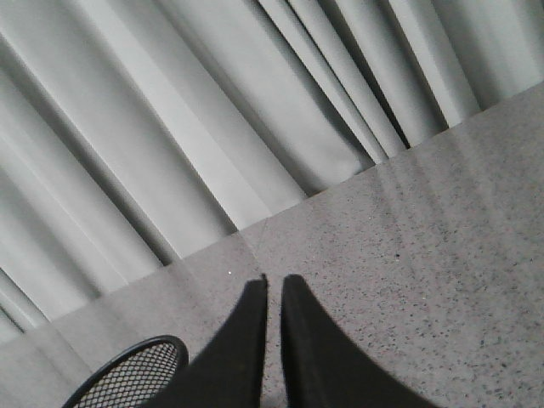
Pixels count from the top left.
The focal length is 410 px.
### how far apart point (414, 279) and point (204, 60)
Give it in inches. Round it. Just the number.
17

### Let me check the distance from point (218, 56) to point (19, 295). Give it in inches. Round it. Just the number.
23

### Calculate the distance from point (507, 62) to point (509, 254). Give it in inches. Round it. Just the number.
14

